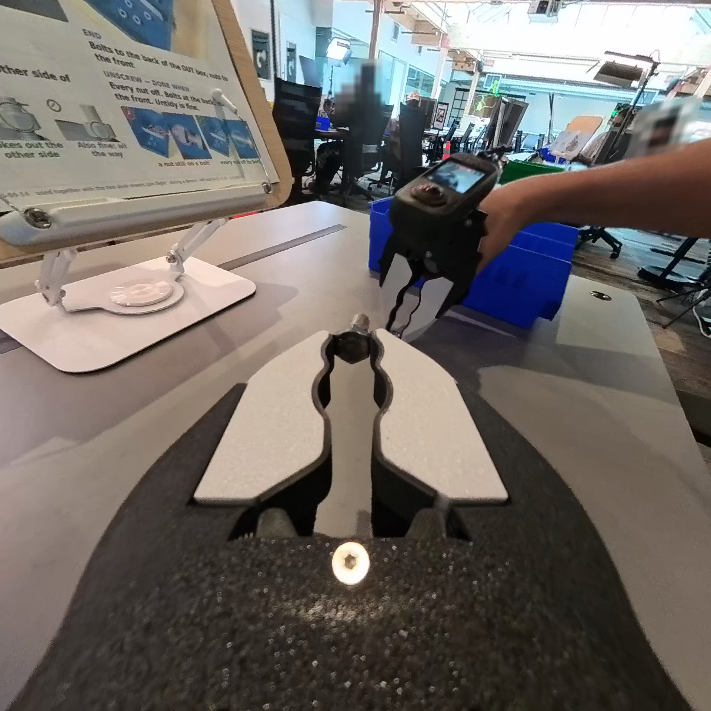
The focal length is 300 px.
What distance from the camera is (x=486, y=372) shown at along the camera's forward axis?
1.098 feet

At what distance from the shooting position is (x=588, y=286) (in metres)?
0.58

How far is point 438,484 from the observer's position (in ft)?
0.21

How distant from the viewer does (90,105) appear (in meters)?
0.21

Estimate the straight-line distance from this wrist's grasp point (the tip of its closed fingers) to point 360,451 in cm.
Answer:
12.7

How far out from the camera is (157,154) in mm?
244

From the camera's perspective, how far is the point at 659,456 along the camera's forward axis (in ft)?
0.89

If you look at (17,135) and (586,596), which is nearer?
(586,596)

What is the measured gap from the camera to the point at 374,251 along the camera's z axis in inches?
19.05

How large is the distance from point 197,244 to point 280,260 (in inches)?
5.79

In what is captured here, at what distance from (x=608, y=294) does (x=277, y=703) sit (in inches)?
28.69

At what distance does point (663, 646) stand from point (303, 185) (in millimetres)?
4762

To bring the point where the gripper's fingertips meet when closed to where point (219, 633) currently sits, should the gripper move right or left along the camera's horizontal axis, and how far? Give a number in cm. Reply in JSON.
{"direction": "left", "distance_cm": 1.8}

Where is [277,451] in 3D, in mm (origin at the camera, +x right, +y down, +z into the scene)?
(-19, 23, 72)

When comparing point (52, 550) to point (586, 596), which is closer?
point (586, 596)

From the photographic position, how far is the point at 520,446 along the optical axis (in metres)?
0.07

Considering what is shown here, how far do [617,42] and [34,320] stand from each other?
7.52 meters

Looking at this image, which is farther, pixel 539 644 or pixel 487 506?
pixel 487 506

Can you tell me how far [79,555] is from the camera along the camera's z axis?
164 millimetres

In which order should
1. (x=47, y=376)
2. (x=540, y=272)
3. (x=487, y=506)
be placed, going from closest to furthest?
(x=487, y=506) < (x=47, y=376) < (x=540, y=272)

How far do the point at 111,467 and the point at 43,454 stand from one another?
0.05 meters

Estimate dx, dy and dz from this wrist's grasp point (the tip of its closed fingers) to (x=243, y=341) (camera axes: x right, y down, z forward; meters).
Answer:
(-0.120, -0.005, 0.178)

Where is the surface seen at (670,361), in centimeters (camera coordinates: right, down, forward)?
(190.1, 3.7, 180.1)

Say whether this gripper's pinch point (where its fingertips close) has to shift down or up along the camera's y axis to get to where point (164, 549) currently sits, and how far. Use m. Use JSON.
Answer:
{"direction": "down", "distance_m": 0.045}

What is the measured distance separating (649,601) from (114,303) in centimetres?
51.5

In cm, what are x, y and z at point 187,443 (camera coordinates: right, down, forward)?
(-4.2, 2.2, 7.4)

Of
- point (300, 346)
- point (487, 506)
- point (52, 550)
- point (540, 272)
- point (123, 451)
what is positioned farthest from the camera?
point (540, 272)
